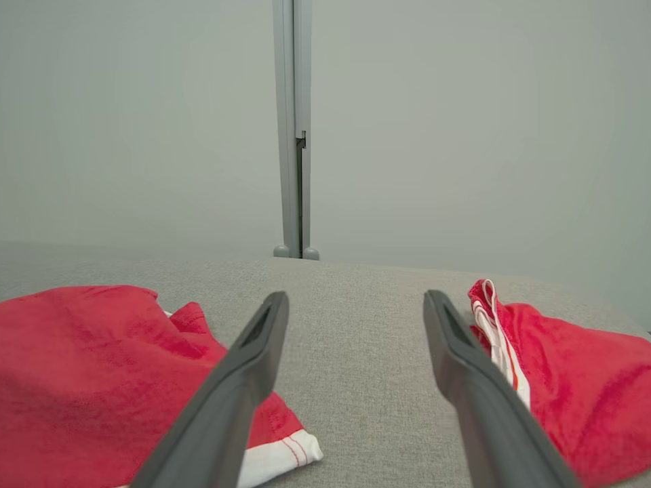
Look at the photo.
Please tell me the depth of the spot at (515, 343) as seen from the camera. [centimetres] Close to 26.4cm.
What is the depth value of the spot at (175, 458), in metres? Depth: 0.054m.
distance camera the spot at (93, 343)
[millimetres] Around 207mm.
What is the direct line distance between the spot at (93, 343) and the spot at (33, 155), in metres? My estimate is 0.867m.
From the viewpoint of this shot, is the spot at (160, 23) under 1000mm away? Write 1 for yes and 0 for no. 1
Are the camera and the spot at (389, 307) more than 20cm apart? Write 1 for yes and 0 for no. 1
